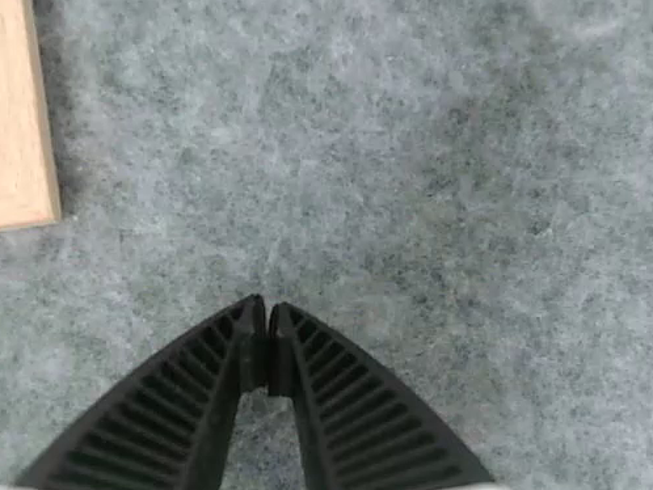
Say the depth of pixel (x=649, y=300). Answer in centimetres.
16.0 centimetres
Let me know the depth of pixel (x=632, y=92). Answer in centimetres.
16.0 centimetres
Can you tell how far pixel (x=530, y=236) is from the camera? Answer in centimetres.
15.3 centimetres
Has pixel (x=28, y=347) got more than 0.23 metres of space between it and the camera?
no
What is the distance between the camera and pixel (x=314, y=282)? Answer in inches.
5.5 inches
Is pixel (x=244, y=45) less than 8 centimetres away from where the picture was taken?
no
